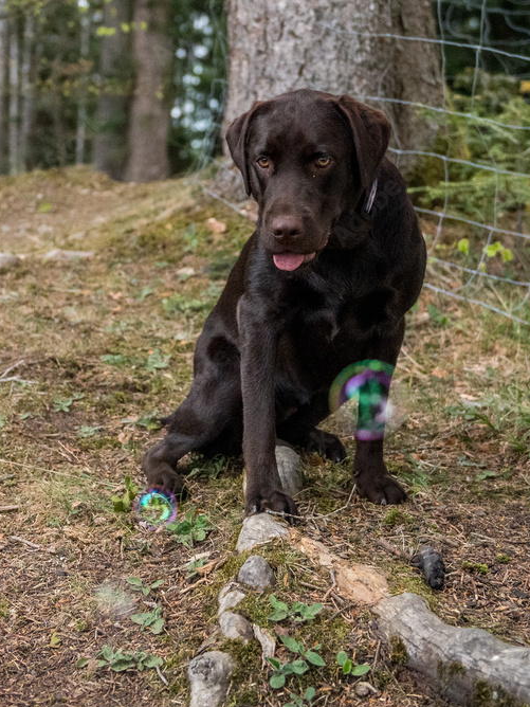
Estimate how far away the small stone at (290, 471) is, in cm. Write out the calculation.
Opposite edges: (282, 444), (293, 497)
Physical size ~ 21.3 cm
Size in pixels = sqrt((293 - 282)**2 + (497 - 444)**2) = 54 px
Focal length ~ 800 px
Distance from the camera = focal length * physical size / size in pixels = 800 * 21.3 / 54 = 315.6 cm
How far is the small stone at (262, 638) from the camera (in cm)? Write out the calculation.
Opposite edges: (254, 623), (267, 658)
Physical size ~ 10.0 cm
Size in pixels = sqrt((267 - 254)**2 + (658 - 623)**2) = 37 px
Distance from the camera = focal length * physical size / size in pixels = 800 * 10.0 / 37 = 216.2 cm
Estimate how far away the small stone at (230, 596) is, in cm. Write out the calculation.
Opposite edges: (217, 612), (243, 590)
Physical size ~ 9.8 cm
Size in pixels = sqrt((243 - 217)**2 + (612 - 590)**2) = 34 px
Distance from the camera = focal length * physical size / size in pixels = 800 * 9.8 / 34 = 230.6 cm
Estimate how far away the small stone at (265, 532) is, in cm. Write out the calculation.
Opposite edges: (236, 543), (287, 525)
Physical size ~ 17.4 cm
Size in pixels = sqrt((287 - 236)**2 + (543 - 525)**2) = 54 px
Distance from the camera = focal length * physical size / size in pixels = 800 * 17.4 / 54 = 257.8 cm
